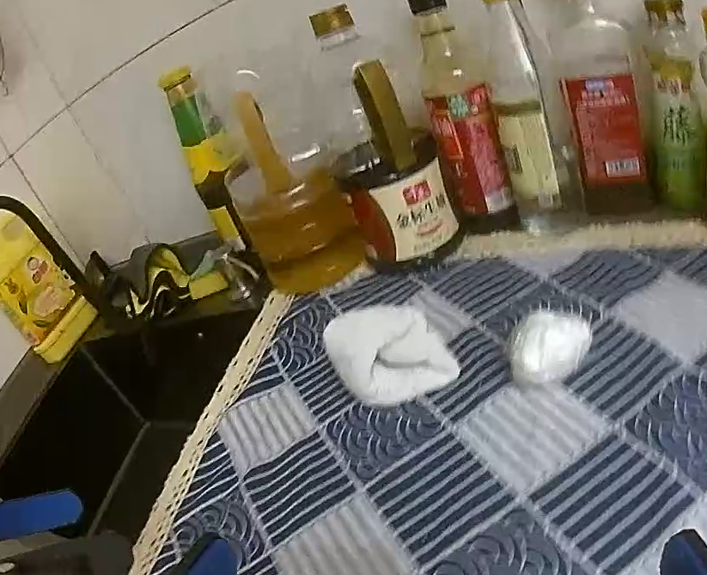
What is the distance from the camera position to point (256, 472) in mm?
374

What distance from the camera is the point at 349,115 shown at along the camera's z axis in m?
0.48

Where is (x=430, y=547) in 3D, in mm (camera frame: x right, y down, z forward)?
(41, 146, 270)

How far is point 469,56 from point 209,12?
29.7 cm

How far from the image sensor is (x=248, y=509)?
349mm

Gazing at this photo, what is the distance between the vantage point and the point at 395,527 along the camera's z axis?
291 millimetres

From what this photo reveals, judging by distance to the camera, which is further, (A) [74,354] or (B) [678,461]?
(A) [74,354]

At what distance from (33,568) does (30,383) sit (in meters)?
0.71

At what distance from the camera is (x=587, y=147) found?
1.410 ft

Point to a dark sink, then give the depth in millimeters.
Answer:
[107, 418], 773 millimeters

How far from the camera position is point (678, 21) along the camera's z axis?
33.6 cm

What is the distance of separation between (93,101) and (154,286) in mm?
280

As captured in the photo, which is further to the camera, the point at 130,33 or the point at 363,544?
the point at 130,33

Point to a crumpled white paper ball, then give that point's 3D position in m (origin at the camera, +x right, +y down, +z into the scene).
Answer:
(550, 345), at (0.120, 0.033, 0.307)

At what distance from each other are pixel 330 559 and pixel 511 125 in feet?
1.17

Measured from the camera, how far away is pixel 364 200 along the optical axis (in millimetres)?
472

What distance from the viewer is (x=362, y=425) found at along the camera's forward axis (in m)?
0.37

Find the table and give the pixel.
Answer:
[623, 469]

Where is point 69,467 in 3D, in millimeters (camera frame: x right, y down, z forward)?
(-448, 245, 694)

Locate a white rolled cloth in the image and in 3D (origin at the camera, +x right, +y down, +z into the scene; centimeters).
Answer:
[391, 353], at (2.7, 4.6, 37.0)

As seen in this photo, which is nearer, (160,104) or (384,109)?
(384,109)
